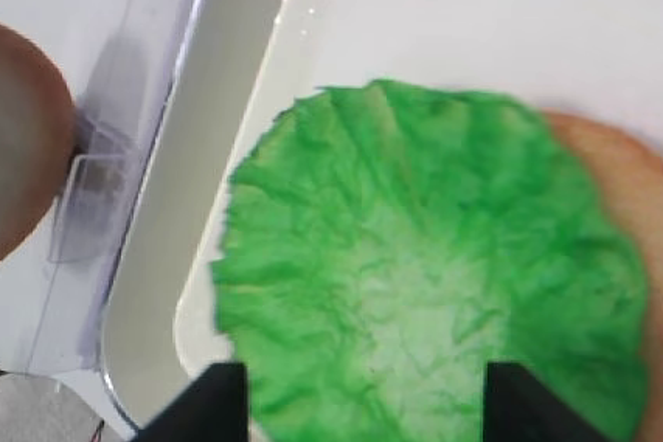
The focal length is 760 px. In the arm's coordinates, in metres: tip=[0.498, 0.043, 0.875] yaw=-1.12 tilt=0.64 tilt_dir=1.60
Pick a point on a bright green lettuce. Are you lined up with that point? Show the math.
Bright green lettuce: at (415, 241)
Spot straight below the gripper: (517, 336)
Offset right in the picture ≈ -0.029 m
Offset up in the picture ≈ 0.021 m
Picture right, in the arm's axes = (cos(yaw), sin(yaw)) = (cos(-1.12), sin(-1.12)) = (0.436, -0.900)
Picture up, in the arm's axes = (-sin(yaw), cos(yaw)) = (0.900, 0.436)
Move = offset right × picture right + offset up × picture up = -0.029 × (0.436, -0.900) + 0.021 × (0.900, 0.436) = (0.006, 0.035) m
Target = tip + move = (0.498, 0.043) + (0.006, 0.035) = (0.504, 0.078) m
Length of the move = √(0.006² + 0.035²) = 0.036 m
Lined up (within 0.02 m)? 0.036 ≥ 0.02, so no
